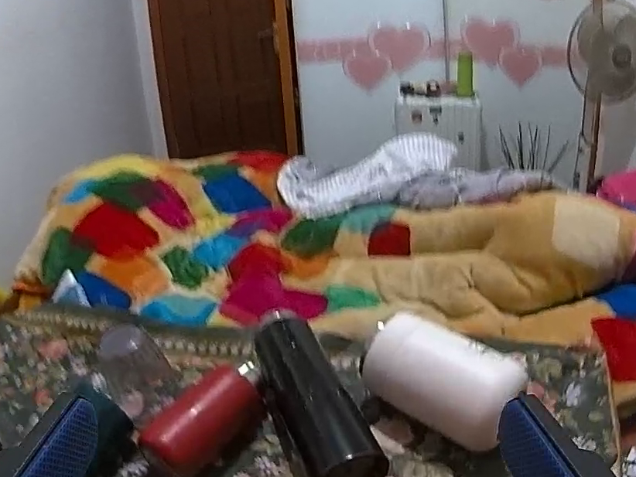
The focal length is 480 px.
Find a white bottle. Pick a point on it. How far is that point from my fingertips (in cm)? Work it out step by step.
Where the fingertips would meet: pixel (297, 398), depth ≈ 12.9 cm
White bottle: pixel (448, 381), depth ≈ 35.7 cm
Ahead = object depth − fingertip depth = 35.7 − 12.9 = 22.8 cm
Right of the fingertips ≈ 12.1 cm
Down from the fingertips ≈ 5.4 cm
Distance = √(ahead² + right² + down²) = √(22.8² + 12.1² + 5.4²) = 26.4 cm
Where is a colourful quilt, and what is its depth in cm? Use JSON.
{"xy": [173, 241], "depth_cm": 94.3}
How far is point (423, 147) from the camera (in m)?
1.124
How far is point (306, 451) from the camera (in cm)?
34.7
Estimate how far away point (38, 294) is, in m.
0.907
